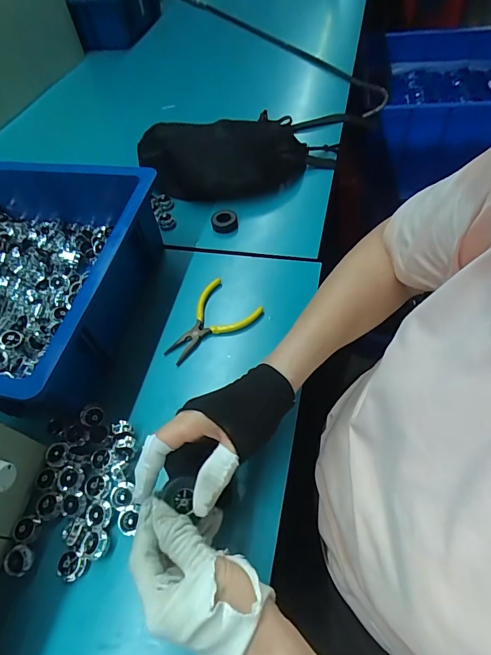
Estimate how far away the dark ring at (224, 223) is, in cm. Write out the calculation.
Opposite edges: (210, 222), (238, 222)
Real size: about 4.0 cm
Size in the image = 238 - 210 = 28 px
Focal length: about 390 px
Depth = focal length * real size / size in the image = 390 * 4.0 / 28 = 55.7 cm
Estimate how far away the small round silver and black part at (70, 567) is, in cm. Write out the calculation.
Opposite edges: (79, 554), (62, 580)
Real size: about 2.7 cm
Size in the image = sqrt((79 - 62)^2 + (580 - 554)^2) = 31 px
Depth = focal length * real size / size in the image = 390 * 2.7 / 31 = 34.0 cm
